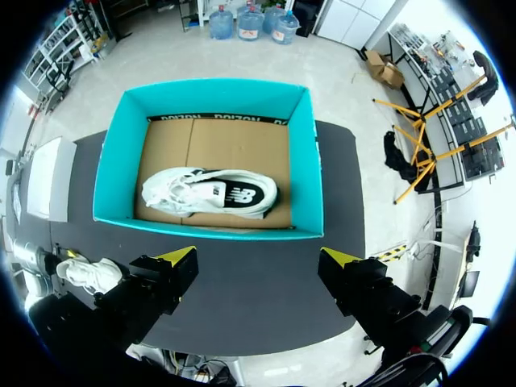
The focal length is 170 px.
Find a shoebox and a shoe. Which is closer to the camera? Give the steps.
Shoebox: pixel (251, 125), depth ~ 41.7 cm
Shoe: pixel (183, 191), depth ~ 29.4 cm
Compare the depths: 29.4 < 41.7
Answer: shoe
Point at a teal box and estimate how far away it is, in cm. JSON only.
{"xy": [276, 102], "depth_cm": 34.2}
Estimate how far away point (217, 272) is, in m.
0.356
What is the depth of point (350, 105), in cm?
145.8
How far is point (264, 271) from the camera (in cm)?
37.1
